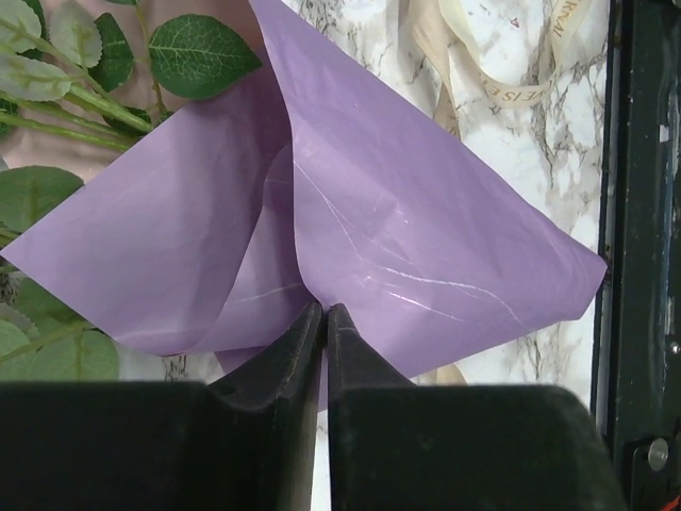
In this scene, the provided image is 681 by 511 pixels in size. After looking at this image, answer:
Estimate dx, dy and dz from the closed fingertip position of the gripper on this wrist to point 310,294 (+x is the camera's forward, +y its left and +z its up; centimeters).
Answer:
(1.3, 0.6, 0.6)

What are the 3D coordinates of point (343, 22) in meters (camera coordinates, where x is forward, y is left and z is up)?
(0.251, 0.000, 0.144)

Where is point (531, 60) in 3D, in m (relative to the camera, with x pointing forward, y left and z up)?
(0.318, -0.145, 0.154)

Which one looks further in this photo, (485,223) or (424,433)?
(485,223)

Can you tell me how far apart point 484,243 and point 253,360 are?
132 millimetres

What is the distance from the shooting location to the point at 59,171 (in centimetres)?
15.4

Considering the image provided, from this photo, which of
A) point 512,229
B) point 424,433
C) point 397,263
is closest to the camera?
point 424,433

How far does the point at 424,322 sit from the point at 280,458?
0.121 m

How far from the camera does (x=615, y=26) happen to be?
36.2 centimetres

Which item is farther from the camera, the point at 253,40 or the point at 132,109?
the point at 132,109

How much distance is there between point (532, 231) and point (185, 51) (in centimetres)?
18.5

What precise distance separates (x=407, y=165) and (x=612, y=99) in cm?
30.9

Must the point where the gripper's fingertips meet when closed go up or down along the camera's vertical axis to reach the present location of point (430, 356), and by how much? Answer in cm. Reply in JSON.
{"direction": "down", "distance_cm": 2.3}

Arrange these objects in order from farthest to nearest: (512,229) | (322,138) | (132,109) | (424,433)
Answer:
(512,229)
(132,109)
(322,138)
(424,433)

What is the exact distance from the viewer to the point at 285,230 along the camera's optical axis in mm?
157

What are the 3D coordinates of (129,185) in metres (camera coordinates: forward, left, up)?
(0.162, 0.084, 0.029)

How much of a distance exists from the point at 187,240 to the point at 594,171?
33.7 cm

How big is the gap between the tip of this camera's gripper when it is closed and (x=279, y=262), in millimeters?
27

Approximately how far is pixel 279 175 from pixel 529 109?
249 millimetres

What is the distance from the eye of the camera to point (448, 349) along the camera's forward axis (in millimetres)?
185

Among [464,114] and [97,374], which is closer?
[97,374]

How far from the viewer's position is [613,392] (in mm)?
371

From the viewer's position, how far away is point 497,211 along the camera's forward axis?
0.207 m

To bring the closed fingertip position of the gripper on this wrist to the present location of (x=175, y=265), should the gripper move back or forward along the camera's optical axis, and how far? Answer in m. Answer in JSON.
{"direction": "forward", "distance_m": 0.022}

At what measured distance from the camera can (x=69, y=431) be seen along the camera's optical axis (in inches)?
1.25

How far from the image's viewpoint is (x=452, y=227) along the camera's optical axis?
17.6cm

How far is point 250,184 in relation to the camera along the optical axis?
0.172 m
